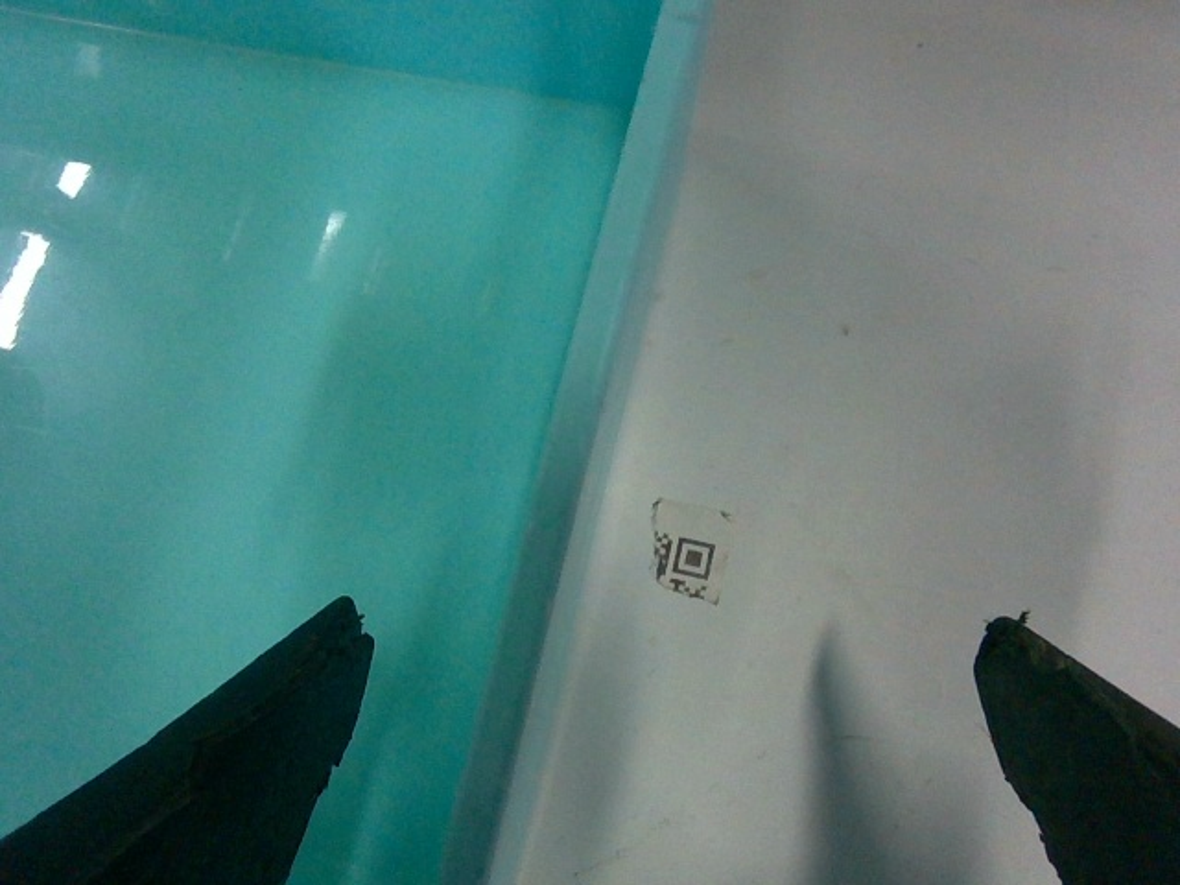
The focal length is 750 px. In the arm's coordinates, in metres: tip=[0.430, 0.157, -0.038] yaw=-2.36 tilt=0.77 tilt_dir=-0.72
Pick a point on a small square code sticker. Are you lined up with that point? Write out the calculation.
Small square code sticker: pixel (692, 550)
Going straight down, the gripper lands at: (669, 635)
Error right in the image ~ 0.005 m
Error up in the image ~ 0.018 m
Image right, in the arm's axes = (cos(yaw), sin(yaw)) = (cos(-2.36), sin(-2.36)) = (-0.710, -0.704)
Image up, in the arm's axes = (-sin(yaw), cos(yaw)) = (0.704, -0.710)
Move = error right * image right + error up * image up = 0.005 * (-0.710, -0.704) + 0.018 * (0.704, -0.710) = (0.009, -0.016) m
New position = tip + move = (0.430, 0.157) + (0.009, -0.016) = (0.439, 0.141) m
Distance to move = sqrt(0.009**2 + (-0.016)**2) = 0.018 m
Lined up (within 0.02 m)? 0.018 < 0.02, so yes
